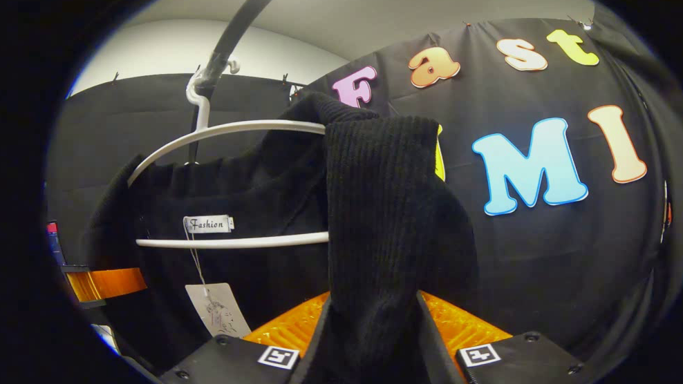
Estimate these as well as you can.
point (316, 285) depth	14.9 cm.
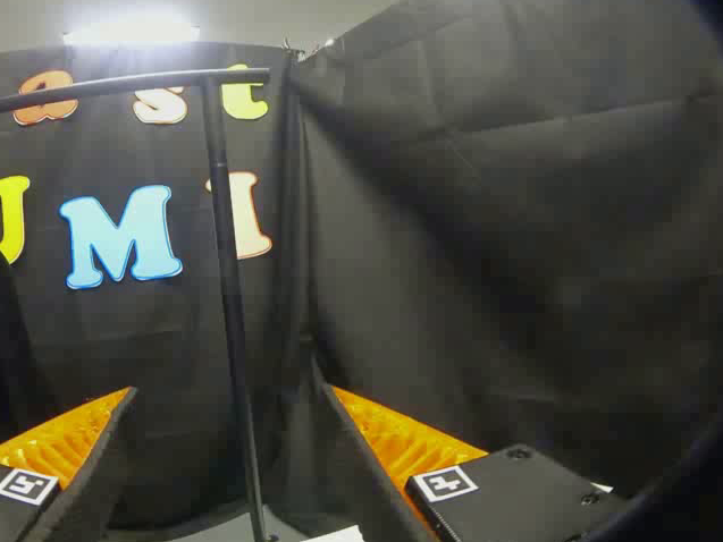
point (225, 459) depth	100.3 cm.
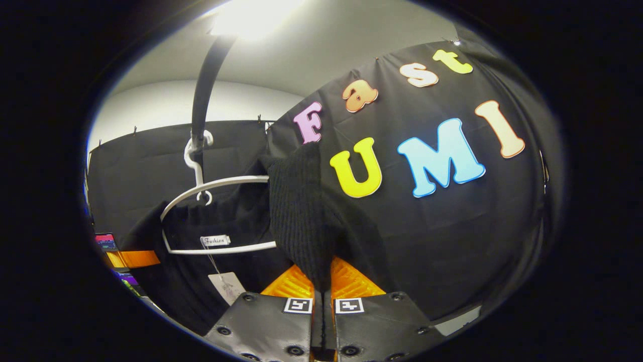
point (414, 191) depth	62.1 cm.
